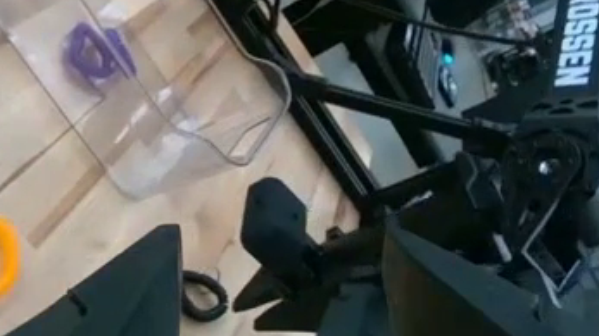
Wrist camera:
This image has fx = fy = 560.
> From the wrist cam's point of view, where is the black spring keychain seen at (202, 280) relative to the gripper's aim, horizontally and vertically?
43 millimetres left / 212 millimetres down.
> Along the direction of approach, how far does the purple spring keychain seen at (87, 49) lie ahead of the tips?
366 millimetres.
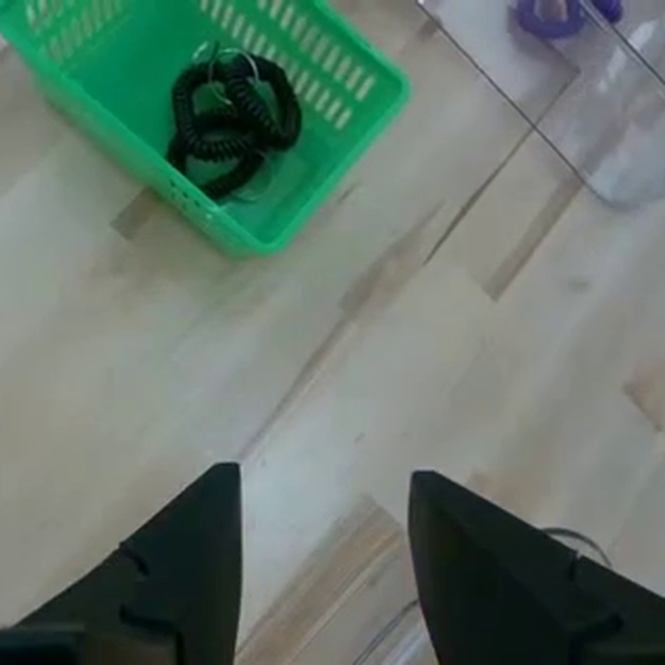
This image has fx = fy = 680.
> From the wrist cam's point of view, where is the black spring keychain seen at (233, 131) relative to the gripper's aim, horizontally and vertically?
32 millimetres left / 57 millimetres up.
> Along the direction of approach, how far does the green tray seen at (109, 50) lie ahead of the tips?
288 millimetres.
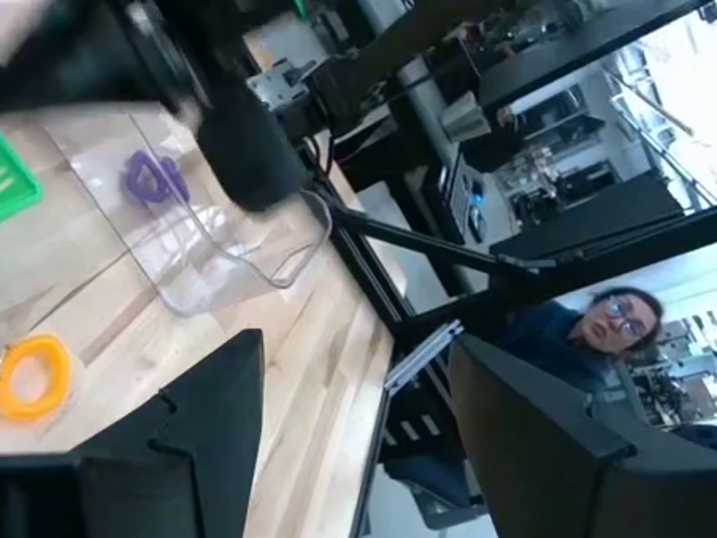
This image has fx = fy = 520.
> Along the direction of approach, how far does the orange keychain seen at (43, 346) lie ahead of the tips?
208 millimetres.
